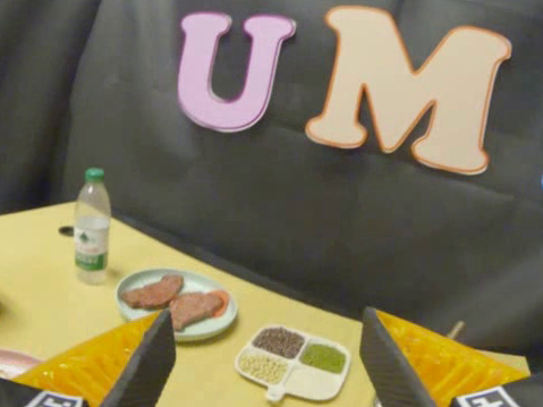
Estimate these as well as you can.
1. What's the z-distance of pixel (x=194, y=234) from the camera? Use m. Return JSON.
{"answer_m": 0.895}
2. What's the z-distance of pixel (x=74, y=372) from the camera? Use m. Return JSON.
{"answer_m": 0.090}
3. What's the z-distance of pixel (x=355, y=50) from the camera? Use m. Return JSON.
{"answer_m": 0.619}
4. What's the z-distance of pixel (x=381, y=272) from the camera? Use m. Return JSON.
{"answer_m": 0.700}
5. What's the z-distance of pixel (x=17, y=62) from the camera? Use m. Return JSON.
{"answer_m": 0.780}
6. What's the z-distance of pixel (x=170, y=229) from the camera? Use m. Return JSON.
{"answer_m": 0.925}
